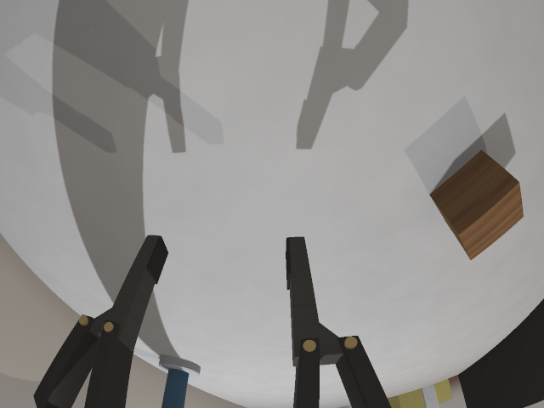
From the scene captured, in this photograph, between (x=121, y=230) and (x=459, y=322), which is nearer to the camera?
(x=121, y=230)

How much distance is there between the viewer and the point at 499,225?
131 millimetres

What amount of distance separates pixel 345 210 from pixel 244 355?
335 mm

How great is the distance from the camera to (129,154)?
6.02 inches

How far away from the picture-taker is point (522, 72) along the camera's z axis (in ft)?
0.335

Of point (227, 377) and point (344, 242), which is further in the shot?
point (227, 377)

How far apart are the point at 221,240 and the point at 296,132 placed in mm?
107

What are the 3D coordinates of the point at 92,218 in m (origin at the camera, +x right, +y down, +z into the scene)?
(-0.166, 0.014, 0.190)

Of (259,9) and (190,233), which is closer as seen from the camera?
(259,9)

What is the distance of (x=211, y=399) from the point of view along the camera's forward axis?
65.2 centimetres

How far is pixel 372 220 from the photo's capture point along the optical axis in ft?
0.616

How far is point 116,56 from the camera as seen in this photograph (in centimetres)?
11.2

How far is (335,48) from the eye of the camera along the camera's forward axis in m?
0.115

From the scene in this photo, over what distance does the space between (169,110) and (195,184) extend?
5.4cm

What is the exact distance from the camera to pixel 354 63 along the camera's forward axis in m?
0.119

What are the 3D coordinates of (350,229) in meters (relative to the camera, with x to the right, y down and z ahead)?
(0.063, 0.020, 0.193)

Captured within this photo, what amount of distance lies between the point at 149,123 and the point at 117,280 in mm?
206
